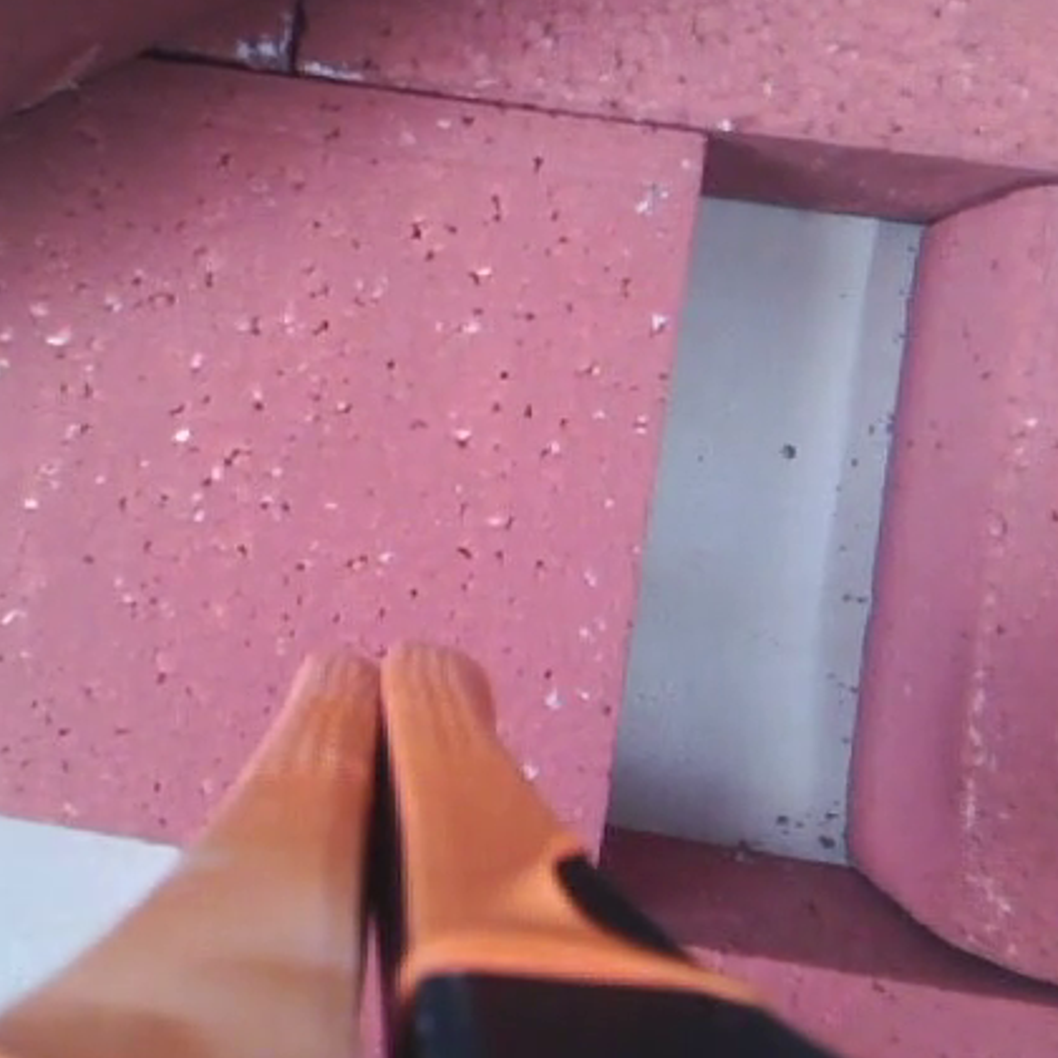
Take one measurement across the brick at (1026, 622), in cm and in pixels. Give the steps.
True size ≈ 11.3 cm
Edge pixels: (1026, 192), (1026, 971)
Apparent size = 971 − 192 = 779 px
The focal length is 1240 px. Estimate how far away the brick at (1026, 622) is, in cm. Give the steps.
Depth = focal length × true size ÷ apparent size = 1240 × 11.3 ÷ 779 = 18.0 cm
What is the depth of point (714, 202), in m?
0.233
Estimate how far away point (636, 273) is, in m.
0.186
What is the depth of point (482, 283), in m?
0.188
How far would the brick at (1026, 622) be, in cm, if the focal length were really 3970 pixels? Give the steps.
Depth = focal length × true size ÷ apparent size = 3970 × 11.3 ÷ 779 = 57.6 cm
